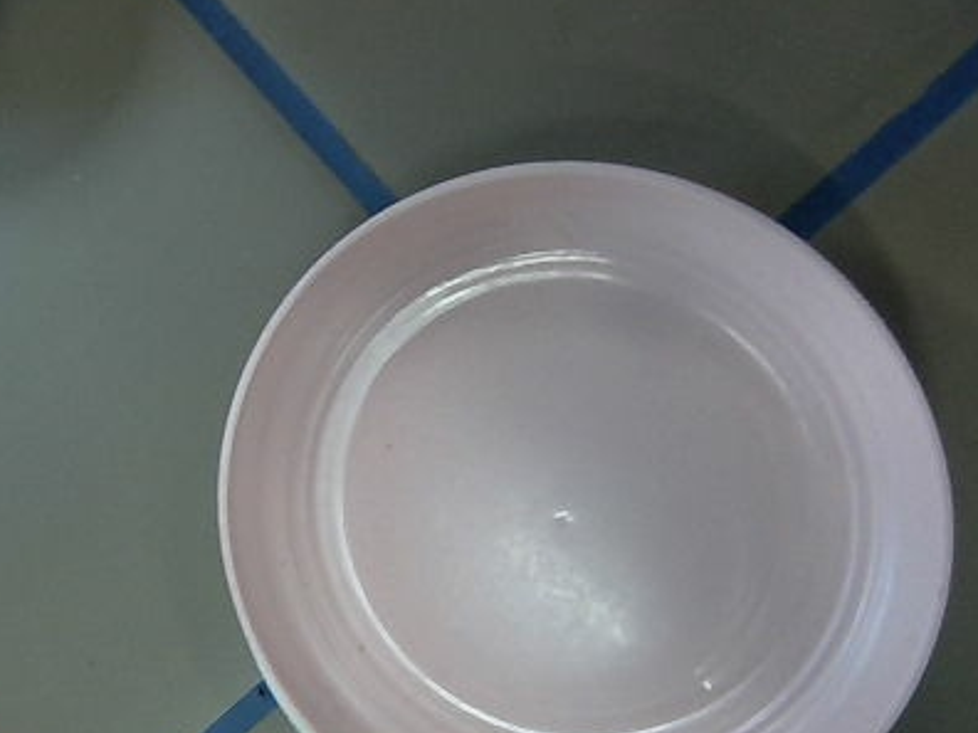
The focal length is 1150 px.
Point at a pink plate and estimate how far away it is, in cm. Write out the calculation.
Location: (589, 521)
Edges: (268, 674), (902, 358)
Size in the image = √((902 - 268)² + (674 - 358)²) = 708 px
Physical size ≈ 20.0 cm
Distance = focal length · physical size / size in the image = 1150 · 20.0 / 708 = 32.5 cm
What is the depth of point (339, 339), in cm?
34.7
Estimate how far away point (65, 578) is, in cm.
40.6
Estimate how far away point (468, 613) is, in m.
0.356
